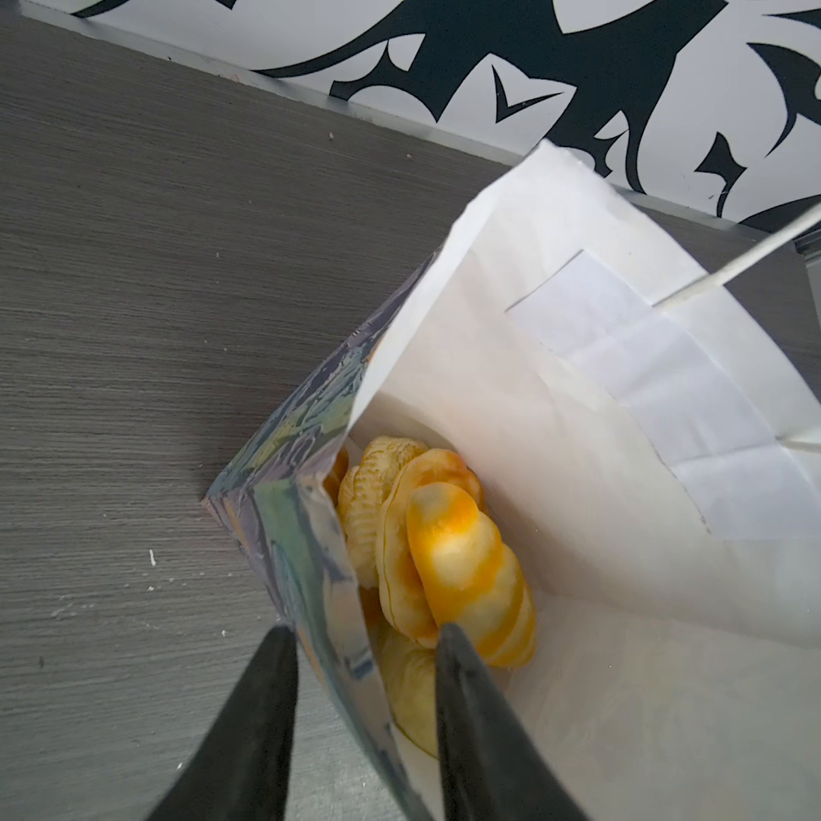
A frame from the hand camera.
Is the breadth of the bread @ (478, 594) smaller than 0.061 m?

yes

